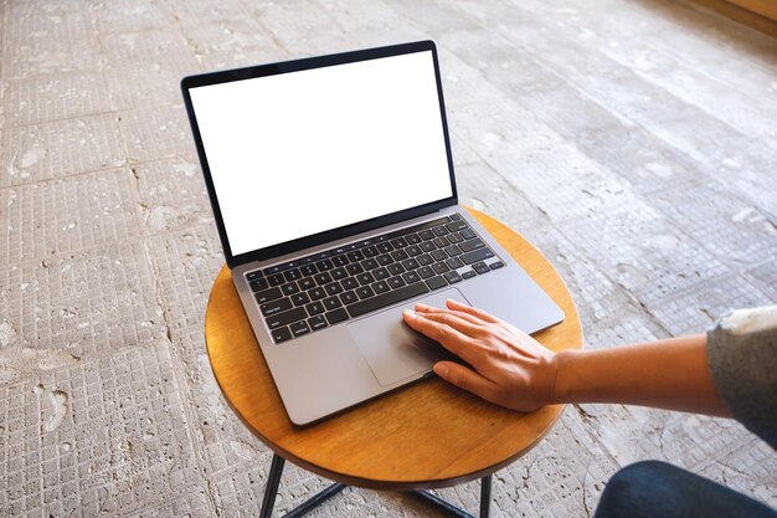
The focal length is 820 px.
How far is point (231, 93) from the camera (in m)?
0.869
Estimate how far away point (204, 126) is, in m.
0.867
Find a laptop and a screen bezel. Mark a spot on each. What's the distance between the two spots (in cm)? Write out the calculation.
Laptop: pixel (345, 220), depth ≈ 96.3 cm
Screen bezel: pixel (300, 67), depth ≈ 89.6 cm
Offset in the image plane ≈ 17.1 cm
Depth offset = 96.3 - 89.6 = 6.7 cm
Distance = √(offset in the image plane² + depth offset²) = √(17.1² + 6.7²) = 18.4 cm
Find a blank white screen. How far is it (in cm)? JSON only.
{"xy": [322, 148], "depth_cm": 93.7}
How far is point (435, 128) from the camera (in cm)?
99.3
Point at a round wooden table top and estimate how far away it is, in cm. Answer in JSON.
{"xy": [399, 418], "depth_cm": 81.8}
